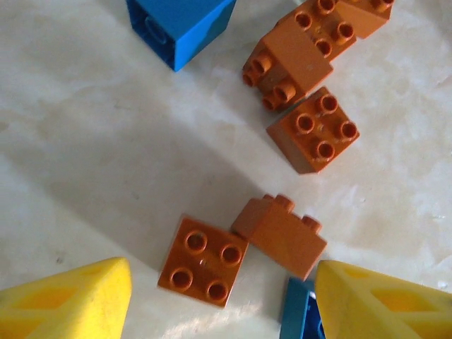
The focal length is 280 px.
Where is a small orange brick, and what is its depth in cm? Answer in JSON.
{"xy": [284, 236], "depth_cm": 11.5}
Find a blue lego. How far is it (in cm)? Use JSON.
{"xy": [176, 27], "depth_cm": 11.2}
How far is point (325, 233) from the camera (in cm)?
15.3
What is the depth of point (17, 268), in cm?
12.3
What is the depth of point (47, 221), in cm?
12.7
